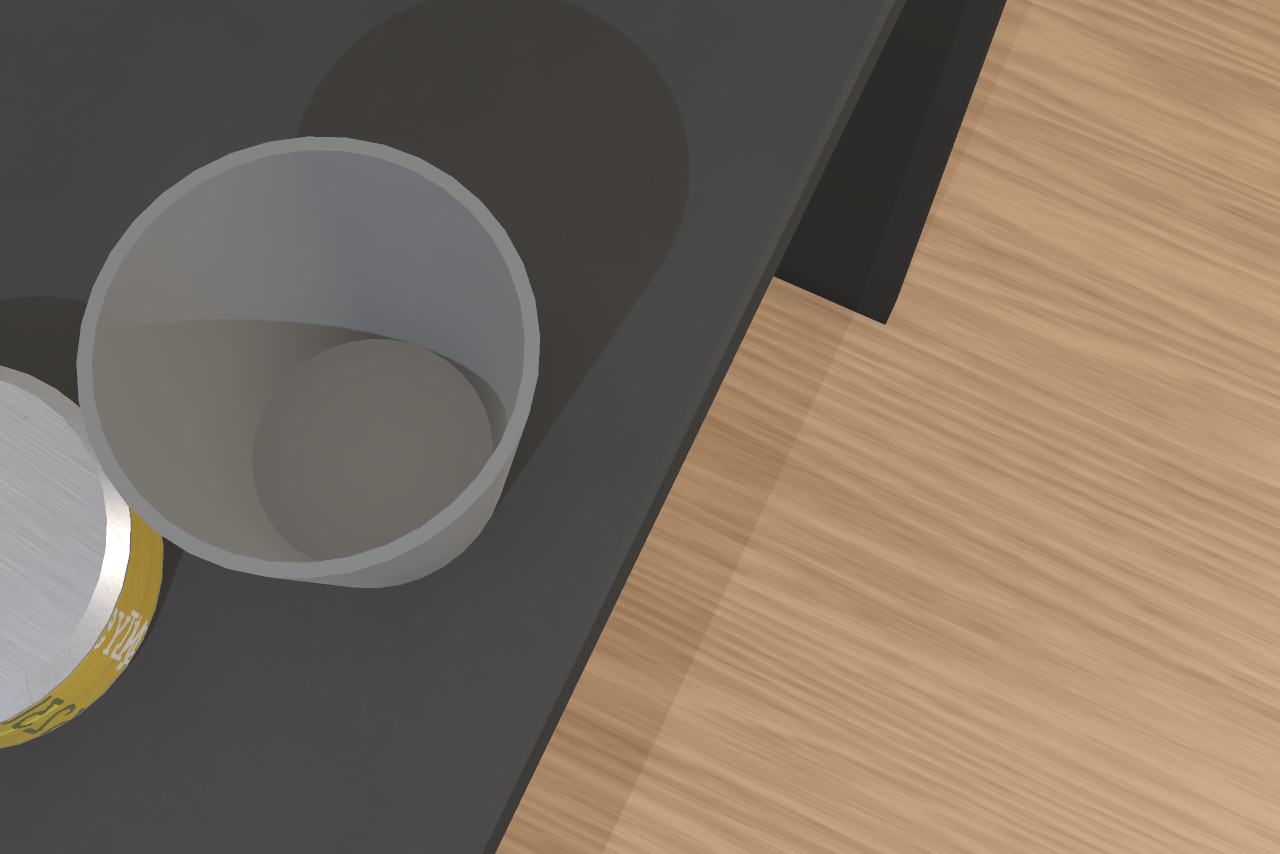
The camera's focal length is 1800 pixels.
what is distance of the point at (526, 366) to the camera
Use centimetres.

34.9

the depth at the cup at (312, 363), in centimetres?

43.3

The point at (645, 31) and the point at (617, 847): which of them is farther from the lens?

point at (617, 847)

What's the extra depth of the point at (711, 578) beyond the point at (244, 223), in centimetres?

84.2

Give me the difference in range between the point at (327, 316) and the point at (374, 152), the first being farther. Use centimetres.

6.0

What distance separates the cup at (312, 363) from the point at (374, 152), in centimetres?

8.6

